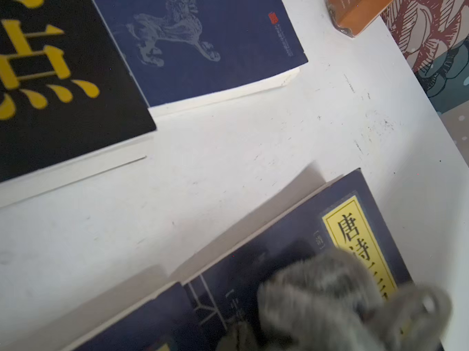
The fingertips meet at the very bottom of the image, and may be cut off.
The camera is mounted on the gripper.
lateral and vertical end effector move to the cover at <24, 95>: left 3 inches and up 3 inches
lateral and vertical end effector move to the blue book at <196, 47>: left 1 inch and up 4 inches
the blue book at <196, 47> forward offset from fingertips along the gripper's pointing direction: 4 inches
